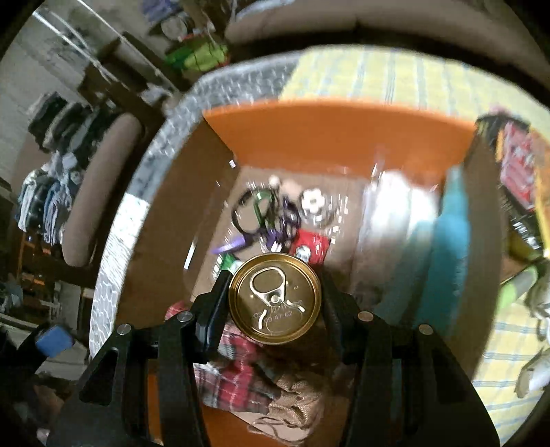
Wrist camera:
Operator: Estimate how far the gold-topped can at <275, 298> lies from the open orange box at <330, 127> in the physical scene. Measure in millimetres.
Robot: It comes to 122 millimetres.
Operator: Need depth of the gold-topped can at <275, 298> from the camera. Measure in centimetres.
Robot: Somewhere near 10.5 centimetres.
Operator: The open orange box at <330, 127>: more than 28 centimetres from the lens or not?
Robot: no
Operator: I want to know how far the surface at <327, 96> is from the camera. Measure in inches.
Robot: Roughly 9.8 inches from the viewpoint.
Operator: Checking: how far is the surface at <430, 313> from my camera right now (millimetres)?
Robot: It's 87 millimetres away.
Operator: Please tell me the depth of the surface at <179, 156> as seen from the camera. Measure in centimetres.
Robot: I'd estimate 17.8 centimetres.
